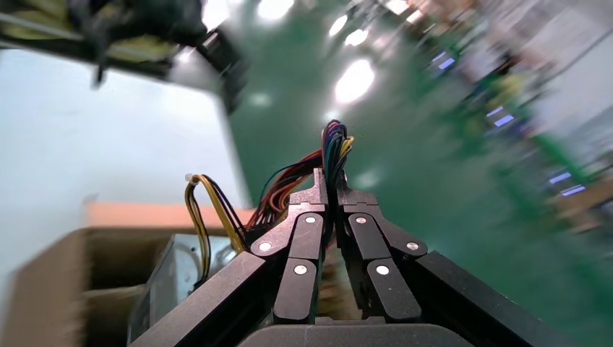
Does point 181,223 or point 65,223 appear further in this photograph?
point 65,223

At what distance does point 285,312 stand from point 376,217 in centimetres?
5.5

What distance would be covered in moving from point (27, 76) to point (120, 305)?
0.741 meters

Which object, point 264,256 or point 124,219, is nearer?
point 264,256

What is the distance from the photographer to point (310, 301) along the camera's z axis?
78 millimetres

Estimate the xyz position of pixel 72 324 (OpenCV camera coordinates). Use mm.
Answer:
(-240, 150, 317)

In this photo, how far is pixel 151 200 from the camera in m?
0.747

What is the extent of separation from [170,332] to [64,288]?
1.171 feet

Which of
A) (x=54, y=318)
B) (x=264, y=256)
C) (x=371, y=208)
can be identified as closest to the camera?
(x=264, y=256)

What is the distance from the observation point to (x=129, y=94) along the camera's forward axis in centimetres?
91.7

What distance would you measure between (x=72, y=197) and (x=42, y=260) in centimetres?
34.3

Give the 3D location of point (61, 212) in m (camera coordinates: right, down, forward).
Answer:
(-0.498, 0.071, 0.629)

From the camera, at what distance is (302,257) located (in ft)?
0.309

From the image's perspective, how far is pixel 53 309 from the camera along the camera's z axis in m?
0.325

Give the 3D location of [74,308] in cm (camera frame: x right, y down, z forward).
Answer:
(-24.6, 13.8, 32.8)

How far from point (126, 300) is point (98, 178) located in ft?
1.466

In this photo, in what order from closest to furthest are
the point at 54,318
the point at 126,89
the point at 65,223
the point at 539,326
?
the point at 539,326
the point at 54,318
the point at 65,223
the point at 126,89

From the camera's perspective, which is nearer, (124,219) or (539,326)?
(539,326)

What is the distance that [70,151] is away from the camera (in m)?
0.719

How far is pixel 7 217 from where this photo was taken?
579mm

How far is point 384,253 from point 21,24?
1.642m

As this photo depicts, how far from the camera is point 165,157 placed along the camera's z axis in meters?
0.846

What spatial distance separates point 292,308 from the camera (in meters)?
0.076
